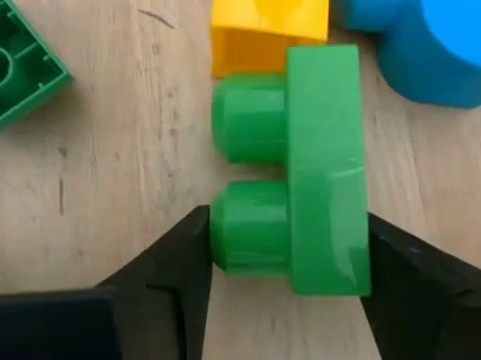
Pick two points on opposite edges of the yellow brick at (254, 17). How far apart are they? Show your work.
Real size ≈ 3.0 cm
Edge pixels: (210, 17), (328, 17)
Size in pixels = 328 - 210 = 118 px
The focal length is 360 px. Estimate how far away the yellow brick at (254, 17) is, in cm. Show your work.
Distance = focal length · real size / size in pixels = 360 · 3.0 / 118 = 9.2 cm
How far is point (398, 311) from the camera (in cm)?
7.6
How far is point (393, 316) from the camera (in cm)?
7.8
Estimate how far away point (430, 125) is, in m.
0.126
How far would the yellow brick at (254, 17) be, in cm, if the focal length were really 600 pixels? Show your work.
Distance = focal length · real size / size in pixels = 600 · 3.0 / 118 = 15.3 cm
